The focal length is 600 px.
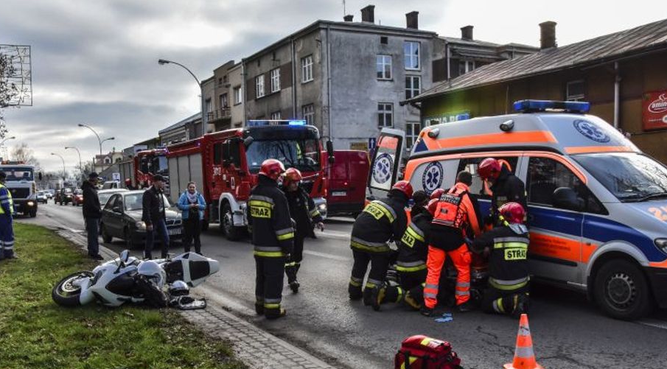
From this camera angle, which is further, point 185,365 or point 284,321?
point 284,321

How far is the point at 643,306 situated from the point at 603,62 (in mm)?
14290

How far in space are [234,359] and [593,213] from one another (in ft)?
13.9

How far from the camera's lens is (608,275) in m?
6.49

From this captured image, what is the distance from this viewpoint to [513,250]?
6.71 metres

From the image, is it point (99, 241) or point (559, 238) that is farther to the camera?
point (99, 241)

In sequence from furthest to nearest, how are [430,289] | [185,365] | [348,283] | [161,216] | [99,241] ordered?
[99,241]
[161,216]
[348,283]
[430,289]
[185,365]

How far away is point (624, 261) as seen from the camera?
6.36 meters

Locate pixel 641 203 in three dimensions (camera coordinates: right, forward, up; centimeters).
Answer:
(328, 653, -21)

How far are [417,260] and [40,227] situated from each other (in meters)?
19.1

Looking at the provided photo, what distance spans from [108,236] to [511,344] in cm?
1301

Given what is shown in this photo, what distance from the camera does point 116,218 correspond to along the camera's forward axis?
1541 cm

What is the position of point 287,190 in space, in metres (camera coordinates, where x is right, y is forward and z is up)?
(-0.68, 8.70, -0.09)

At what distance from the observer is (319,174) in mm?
16289

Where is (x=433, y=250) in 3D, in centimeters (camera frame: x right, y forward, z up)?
(117, 704, -77)

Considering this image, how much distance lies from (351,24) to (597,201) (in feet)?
106

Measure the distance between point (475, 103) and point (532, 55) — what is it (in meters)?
3.02

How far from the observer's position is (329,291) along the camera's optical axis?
862cm

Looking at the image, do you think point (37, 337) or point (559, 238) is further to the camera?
point (559, 238)

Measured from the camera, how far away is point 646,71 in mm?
18135

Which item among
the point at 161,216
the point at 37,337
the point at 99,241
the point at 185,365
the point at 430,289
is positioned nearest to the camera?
the point at 185,365

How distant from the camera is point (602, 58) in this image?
1845cm

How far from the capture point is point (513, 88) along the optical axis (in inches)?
886
